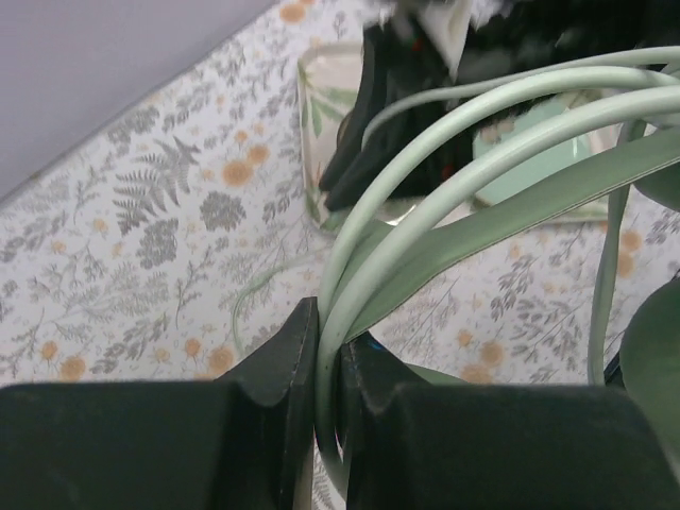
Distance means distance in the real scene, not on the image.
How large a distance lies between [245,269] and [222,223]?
0.234ft

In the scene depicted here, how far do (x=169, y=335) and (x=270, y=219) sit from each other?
19.4 cm

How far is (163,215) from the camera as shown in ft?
1.82

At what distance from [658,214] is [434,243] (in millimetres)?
638

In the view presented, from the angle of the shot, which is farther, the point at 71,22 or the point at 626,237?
the point at 626,237

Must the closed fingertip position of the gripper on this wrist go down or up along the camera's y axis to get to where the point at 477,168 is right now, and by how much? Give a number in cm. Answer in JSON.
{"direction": "up", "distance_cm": 3.9}

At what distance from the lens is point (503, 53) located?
0.23 meters

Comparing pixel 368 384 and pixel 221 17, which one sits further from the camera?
pixel 221 17

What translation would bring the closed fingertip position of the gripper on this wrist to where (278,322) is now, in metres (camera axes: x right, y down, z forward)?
(-0.064, 0.061, 0.370)

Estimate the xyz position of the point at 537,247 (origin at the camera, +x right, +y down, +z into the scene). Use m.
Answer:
(0.277, -0.016, 0.559)

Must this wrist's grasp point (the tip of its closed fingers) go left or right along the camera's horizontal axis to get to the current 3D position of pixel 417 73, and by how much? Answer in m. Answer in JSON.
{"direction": "right", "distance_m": 0.046}

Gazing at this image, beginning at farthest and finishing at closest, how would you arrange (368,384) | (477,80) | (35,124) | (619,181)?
1. (35,124)
2. (477,80)
3. (619,181)
4. (368,384)

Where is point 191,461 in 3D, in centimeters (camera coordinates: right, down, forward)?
(-1.1, 1.6, 3.3)

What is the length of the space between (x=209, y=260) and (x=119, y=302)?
0.12m

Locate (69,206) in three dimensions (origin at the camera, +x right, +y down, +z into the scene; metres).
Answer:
(-0.352, -0.070, 0.554)

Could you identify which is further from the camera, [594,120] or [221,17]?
[221,17]

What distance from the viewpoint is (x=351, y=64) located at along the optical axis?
62.8cm

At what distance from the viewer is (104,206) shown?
555mm

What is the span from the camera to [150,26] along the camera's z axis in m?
0.55

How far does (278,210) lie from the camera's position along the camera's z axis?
0.56 m

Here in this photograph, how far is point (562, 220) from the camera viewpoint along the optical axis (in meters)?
0.57

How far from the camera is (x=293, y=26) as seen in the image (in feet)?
2.14

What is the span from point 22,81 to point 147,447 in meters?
0.61

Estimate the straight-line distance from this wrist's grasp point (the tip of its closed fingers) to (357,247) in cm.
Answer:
3.9

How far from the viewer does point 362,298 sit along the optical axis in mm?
103

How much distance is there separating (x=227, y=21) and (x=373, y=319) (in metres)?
0.67

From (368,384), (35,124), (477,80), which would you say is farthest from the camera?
(35,124)
